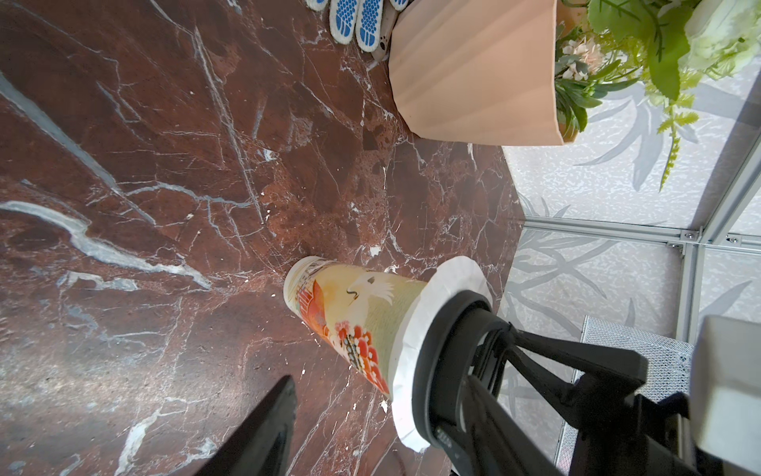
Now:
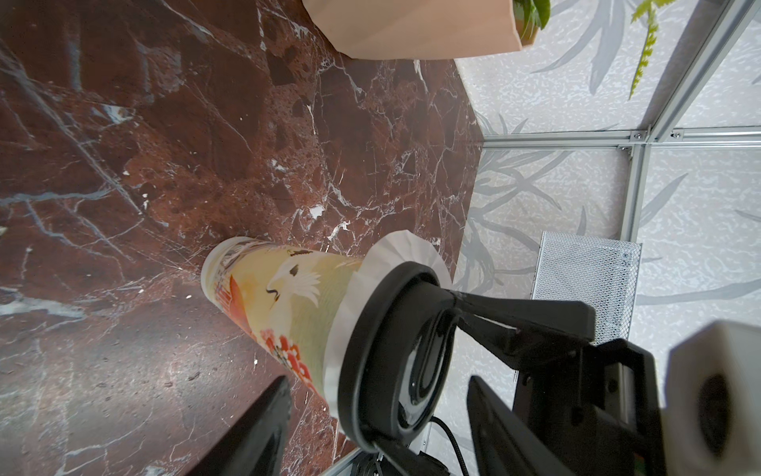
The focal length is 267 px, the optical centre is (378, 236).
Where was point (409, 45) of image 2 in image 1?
[469, 133]
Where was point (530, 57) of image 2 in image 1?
[573, 152]
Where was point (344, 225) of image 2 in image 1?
[393, 268]
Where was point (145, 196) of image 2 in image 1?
[268, 212]
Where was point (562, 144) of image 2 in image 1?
[606, 233]
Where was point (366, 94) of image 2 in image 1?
[426, 165]
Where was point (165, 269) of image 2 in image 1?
[265, 268]
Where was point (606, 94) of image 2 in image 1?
[650, 192]
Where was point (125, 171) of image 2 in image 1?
[262, 192]
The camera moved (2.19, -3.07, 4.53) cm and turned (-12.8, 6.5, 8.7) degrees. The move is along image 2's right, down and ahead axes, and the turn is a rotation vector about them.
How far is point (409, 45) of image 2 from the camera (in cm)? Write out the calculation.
Match in image 1: (469, 133)
Lens distortion: small, but non-square pixels can throw off triangulation
Depth ≈ 23.6 cm
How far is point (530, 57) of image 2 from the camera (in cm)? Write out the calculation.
Match in image 1: (573, 152)
Lens distortion: small, but non-square pixels can throw off triangulation
Depth ≈ 54.3 cm
